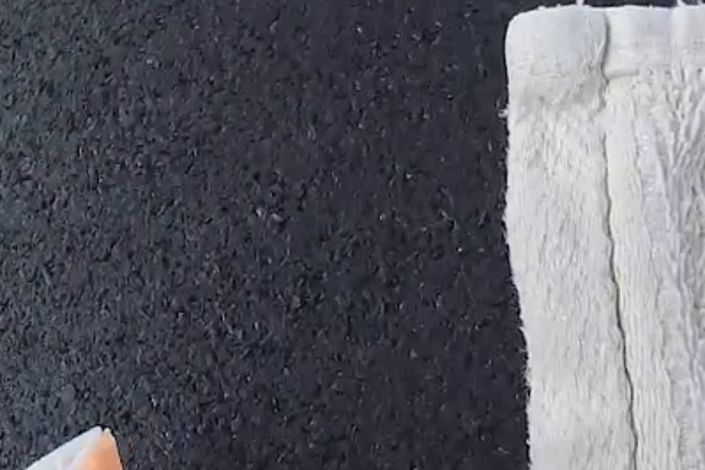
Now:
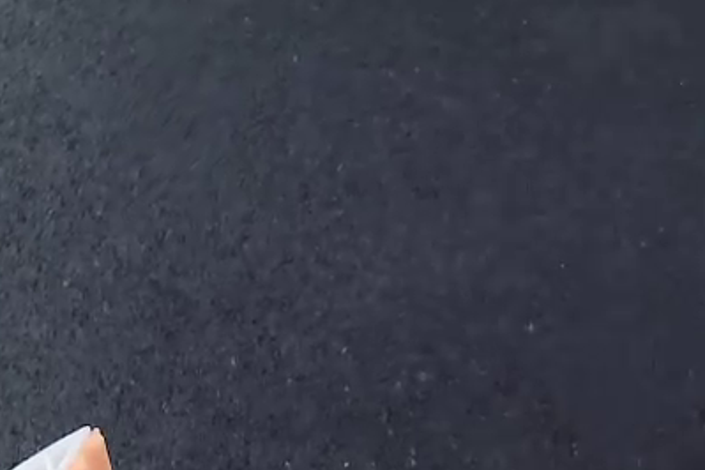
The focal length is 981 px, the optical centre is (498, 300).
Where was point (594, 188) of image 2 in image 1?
out of view
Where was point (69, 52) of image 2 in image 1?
out of view
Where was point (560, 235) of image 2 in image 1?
out of view
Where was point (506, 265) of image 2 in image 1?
out of view
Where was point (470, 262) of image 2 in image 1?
out of view
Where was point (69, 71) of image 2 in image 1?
out of view
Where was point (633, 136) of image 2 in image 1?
out of view
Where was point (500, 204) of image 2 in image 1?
out of view
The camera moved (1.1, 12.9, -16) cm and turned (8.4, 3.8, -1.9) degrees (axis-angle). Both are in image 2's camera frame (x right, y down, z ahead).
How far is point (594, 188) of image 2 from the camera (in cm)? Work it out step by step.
In image 1: out of view, so can't triangulate
Depth by eye ≈ 25.0 cm
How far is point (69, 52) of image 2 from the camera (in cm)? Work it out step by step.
In image 1: out of view, so can't triangulate
Depth by eye ≈ 25.8 cm
